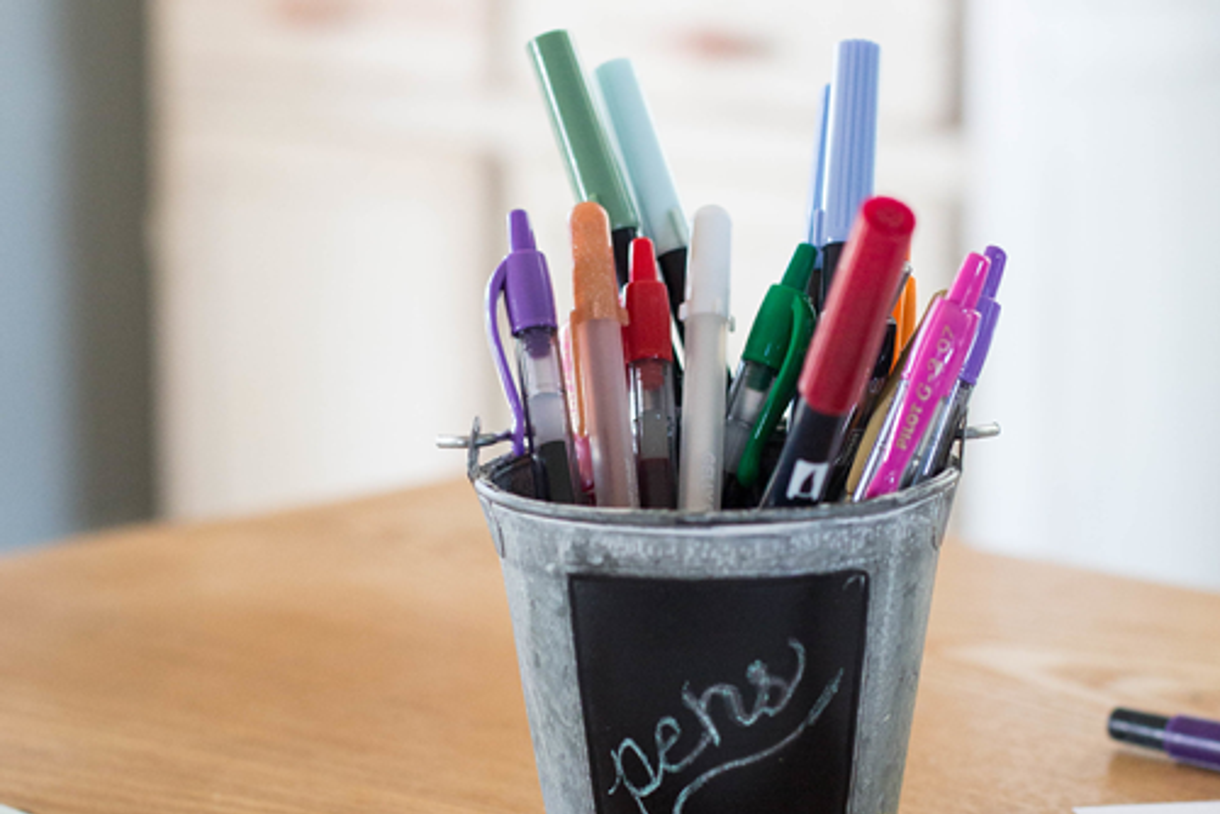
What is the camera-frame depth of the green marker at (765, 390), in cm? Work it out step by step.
Edge pixels: (810, 243), (730, 502)
Real size across the line of sight ≈ 5.9 cm
Size in the image = √((810 − 730)² + (502 − 243)²) = 271 px
Focal length ≈ 3340 px
Distance from the camera = focal length × real size / size in the image = 3340 × 5.9 / 271 = 72.7 cm
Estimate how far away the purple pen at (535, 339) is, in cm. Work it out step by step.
Edge pixels: (509, 213), (552, 502)
Real size across the line of sight ≈ 6.4 cm
Size in the image = √((552 − 509)² + (502 − 213)²) = 292 px
Distance from the camera = focal length × real size / size in the image = 3340 × 6.4 / 292 = 73.2 cm
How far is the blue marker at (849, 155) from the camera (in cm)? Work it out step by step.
Edge pixels: (844, 41), (823, 303)
Real size across the line of sight ≈ 5.8 cm
Size in the image = √((844 − 823)² + (303 − 41)²) = 263 px
Distance from the camera = focal length × real size / size in the image = 3340 × 5.8 / 263 = 73.7 cm
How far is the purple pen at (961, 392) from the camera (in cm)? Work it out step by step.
Edge pixels: (1004, 251), (926, 479)
Real size across the line of sight ≈ 5.3 cm
Size in the image = √((1004 − 926)² + (479 − 251)²) = 241 px
Distance from the camera = focal length × real size / size in the image = 3340 × 5.3 / 241 = 73.5 cm
